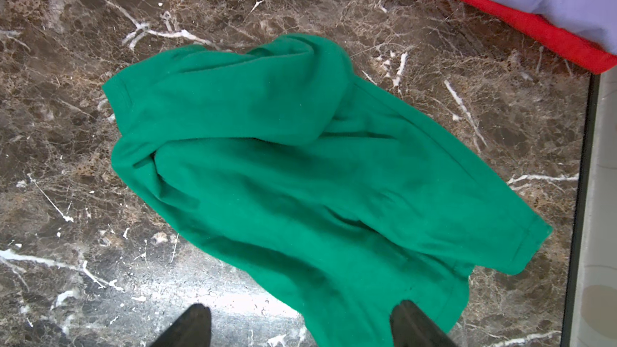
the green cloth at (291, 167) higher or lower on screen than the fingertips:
Higher.
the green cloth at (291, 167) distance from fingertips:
0.151 m.
